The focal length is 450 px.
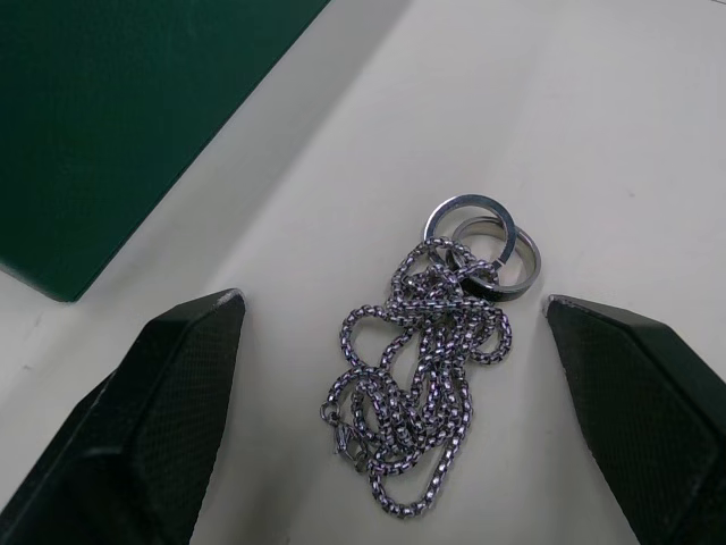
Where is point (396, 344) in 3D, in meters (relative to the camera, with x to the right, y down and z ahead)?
(0.007, 0.016, 0.096)

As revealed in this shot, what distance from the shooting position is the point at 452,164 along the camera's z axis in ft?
0.396

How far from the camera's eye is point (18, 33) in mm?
68

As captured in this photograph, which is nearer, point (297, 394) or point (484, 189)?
point (297, 394)

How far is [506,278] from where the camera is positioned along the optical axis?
103mm

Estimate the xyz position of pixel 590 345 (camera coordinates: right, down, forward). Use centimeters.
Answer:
(4.3, 1.4, 8.4)

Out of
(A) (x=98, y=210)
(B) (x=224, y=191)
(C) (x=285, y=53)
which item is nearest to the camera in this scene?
(A) (x=98, y=210)

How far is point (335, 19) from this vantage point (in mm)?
150

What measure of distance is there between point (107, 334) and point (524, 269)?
0.097 metres

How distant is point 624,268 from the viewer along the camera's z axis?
0.342 feet

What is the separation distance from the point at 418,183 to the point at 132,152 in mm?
69

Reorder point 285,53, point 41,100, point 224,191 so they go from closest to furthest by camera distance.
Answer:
point 41,100, point 224,191, point 285,53

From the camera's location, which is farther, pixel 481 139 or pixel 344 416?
pixel 481 139

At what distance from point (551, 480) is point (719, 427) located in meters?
0.037

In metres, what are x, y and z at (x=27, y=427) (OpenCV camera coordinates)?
(-0.068, 0.032, 0.089)

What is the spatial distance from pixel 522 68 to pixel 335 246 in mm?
85

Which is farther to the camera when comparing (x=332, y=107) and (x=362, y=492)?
(x=332, y=107)

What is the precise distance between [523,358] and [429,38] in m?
0.108

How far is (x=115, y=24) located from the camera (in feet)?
0.270

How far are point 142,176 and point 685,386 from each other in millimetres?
114

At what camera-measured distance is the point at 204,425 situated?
0.256 ft

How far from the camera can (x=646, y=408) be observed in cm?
6.7

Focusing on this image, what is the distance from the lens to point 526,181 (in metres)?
0.116
